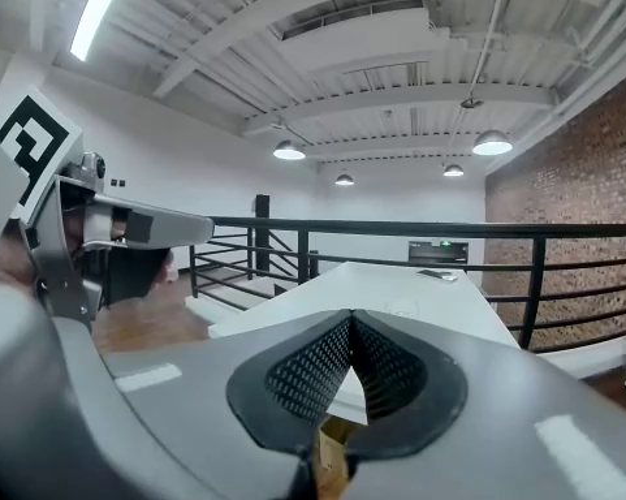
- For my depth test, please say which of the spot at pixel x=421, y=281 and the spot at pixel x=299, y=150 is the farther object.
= spot at pixel x=299, y=150
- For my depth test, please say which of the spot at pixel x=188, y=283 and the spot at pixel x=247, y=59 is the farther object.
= spot at pixel x=188, y=283
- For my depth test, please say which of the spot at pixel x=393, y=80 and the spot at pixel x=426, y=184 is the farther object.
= spot at pixel x=426, y=184
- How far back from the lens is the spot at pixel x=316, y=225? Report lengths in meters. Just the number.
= 1.24
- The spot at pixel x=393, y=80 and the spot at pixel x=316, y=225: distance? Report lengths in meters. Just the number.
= 2.58
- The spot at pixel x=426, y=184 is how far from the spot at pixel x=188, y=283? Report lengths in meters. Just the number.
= 6.15
